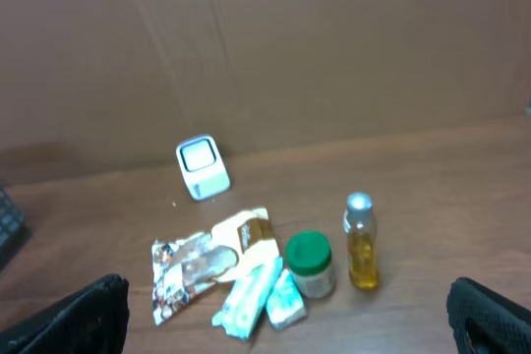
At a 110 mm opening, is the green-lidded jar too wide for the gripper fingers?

no

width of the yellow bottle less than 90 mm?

yes

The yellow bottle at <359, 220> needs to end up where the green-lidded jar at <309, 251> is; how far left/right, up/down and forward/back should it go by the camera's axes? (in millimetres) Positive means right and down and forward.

(-62, 50, 47)

